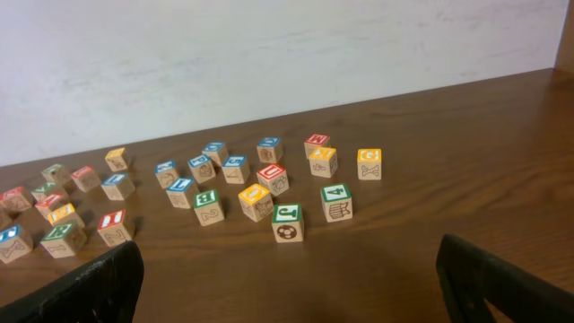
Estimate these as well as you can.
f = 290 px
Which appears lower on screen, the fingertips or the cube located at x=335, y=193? the fingertips
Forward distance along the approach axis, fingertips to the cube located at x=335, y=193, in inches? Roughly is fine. 8in
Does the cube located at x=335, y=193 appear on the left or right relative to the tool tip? right
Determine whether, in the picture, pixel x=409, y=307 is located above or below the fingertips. below
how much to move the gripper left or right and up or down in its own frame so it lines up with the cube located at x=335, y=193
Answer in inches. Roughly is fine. 2in right and 4in down
